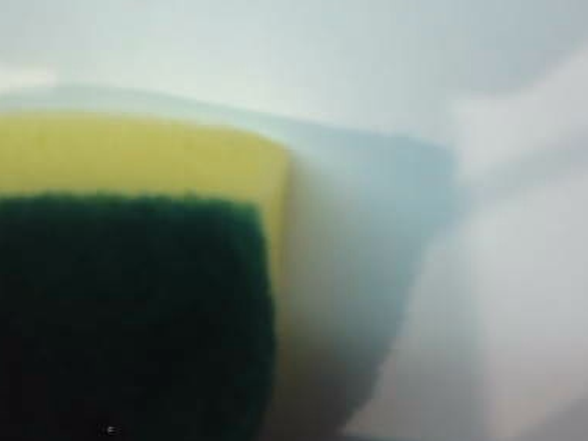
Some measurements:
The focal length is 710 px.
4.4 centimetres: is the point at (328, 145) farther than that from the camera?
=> yes
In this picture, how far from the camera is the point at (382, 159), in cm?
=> 7.3 centimetres
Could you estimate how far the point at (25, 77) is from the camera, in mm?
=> 86 millimetres
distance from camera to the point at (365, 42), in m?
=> 0.070 metres
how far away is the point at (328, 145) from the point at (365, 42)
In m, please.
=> 0.011 metres
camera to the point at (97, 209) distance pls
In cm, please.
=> 8.9 centimetres
